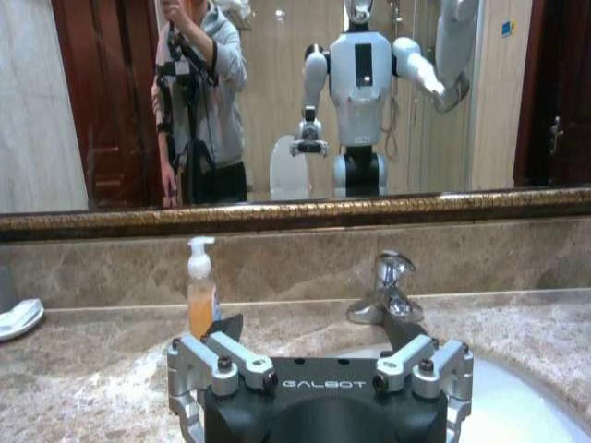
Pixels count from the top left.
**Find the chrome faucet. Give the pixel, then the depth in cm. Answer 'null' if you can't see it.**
(387,292), 49.8 centimeters

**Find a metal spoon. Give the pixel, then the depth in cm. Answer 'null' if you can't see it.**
null

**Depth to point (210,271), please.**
Somewhere near 50.1 centimeters.

